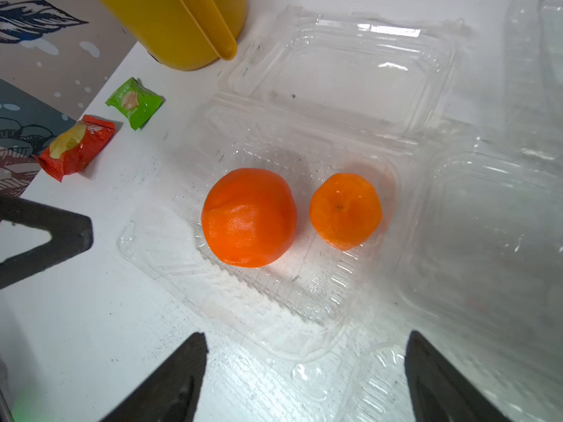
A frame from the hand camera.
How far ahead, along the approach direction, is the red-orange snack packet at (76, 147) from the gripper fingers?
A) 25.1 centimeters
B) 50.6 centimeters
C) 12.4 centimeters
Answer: A
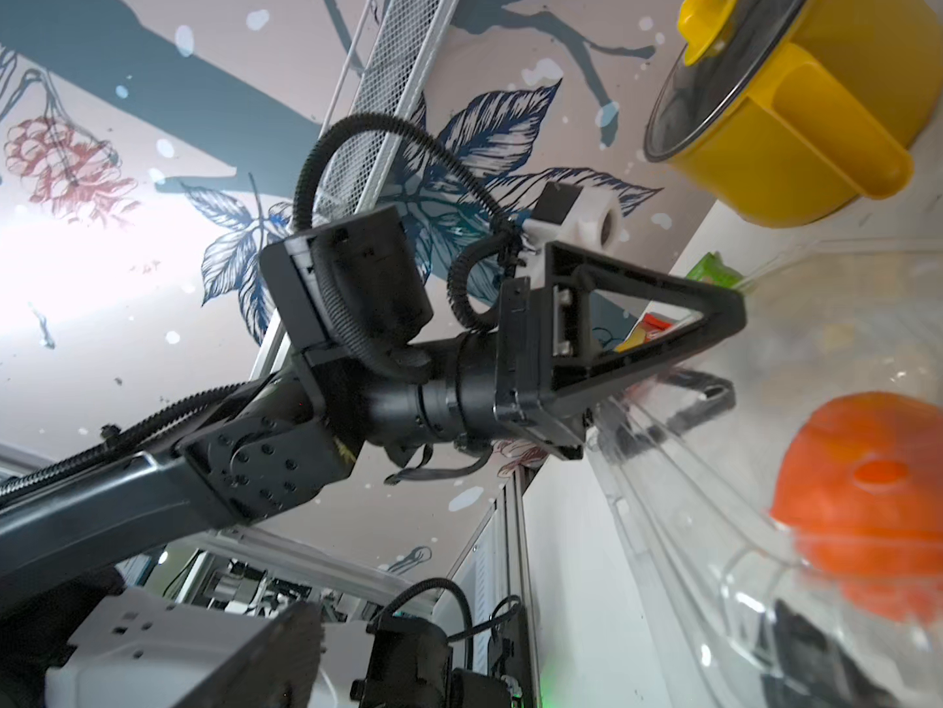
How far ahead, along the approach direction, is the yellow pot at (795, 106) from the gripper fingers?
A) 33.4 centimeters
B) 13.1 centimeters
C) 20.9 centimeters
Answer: C
